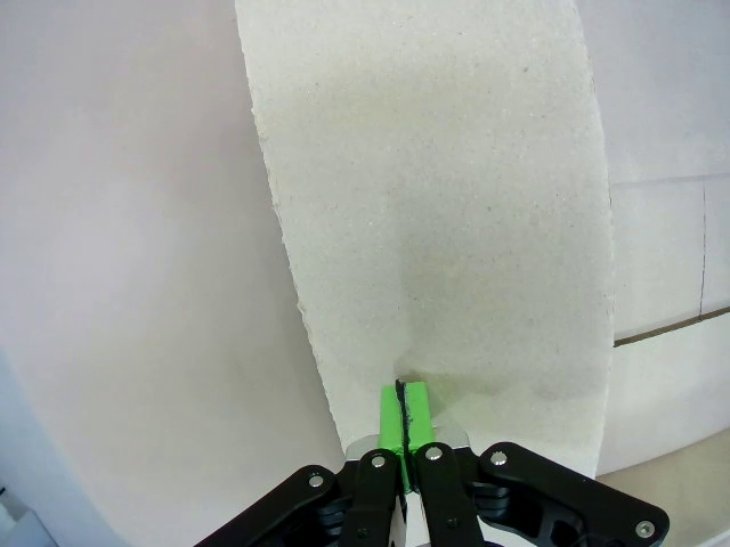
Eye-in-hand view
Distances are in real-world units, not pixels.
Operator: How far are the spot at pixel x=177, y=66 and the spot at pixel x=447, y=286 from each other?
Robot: About 19.8 cm, straight-line.
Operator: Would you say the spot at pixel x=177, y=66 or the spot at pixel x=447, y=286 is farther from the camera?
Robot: The spot at pixel x=177, y=66, it's more distant.
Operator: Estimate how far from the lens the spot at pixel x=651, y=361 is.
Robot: 22.3 cm or so.
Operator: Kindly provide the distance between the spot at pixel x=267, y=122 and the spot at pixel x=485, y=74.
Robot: Close to 6.9 cm.
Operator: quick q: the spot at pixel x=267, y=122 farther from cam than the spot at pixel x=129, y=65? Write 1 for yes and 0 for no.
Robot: 0
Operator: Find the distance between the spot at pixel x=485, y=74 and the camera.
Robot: 10.4 cm from the camera.
